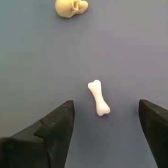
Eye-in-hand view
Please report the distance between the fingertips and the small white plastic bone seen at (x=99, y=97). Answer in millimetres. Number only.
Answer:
10
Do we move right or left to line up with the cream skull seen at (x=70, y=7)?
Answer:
left
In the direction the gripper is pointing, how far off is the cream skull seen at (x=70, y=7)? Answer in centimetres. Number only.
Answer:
3.0
